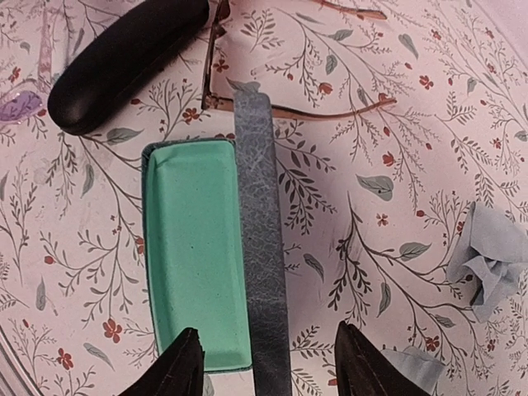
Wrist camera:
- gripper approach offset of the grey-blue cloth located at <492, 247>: 4 inches.
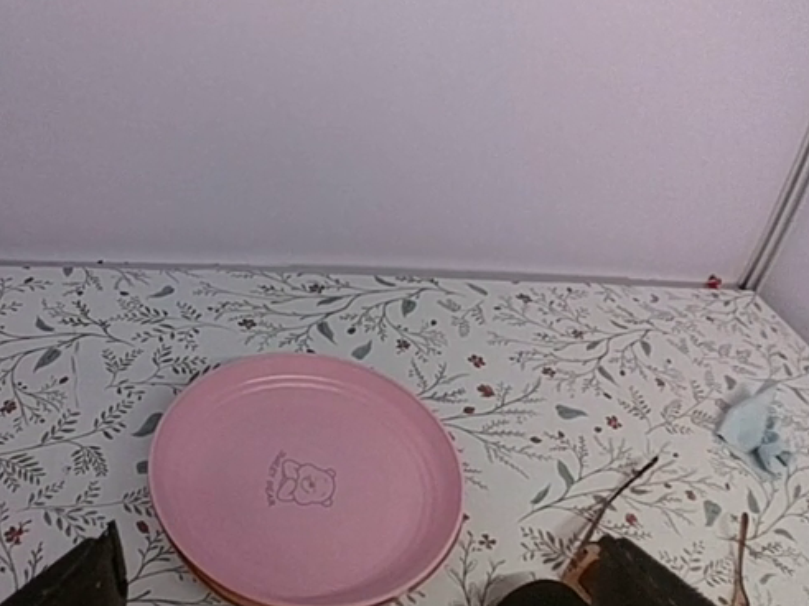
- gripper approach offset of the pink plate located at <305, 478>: 8 inches.
